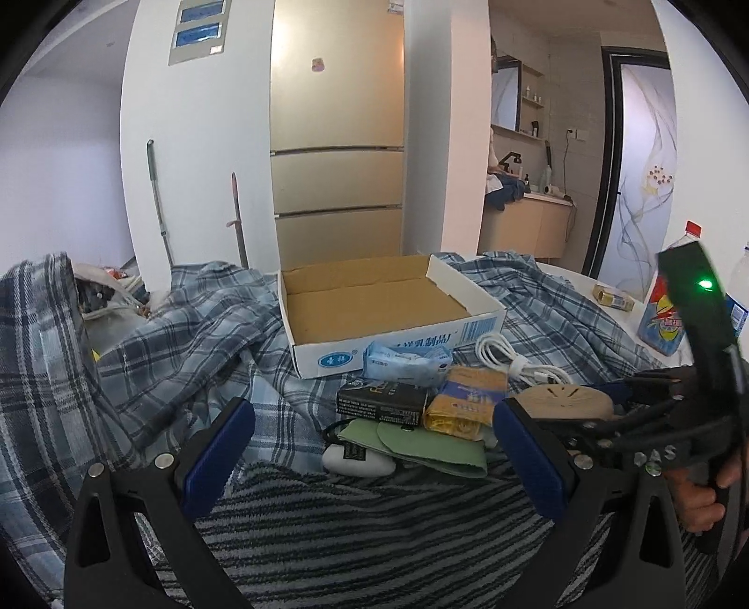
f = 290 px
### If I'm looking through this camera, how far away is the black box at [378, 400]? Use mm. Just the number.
199

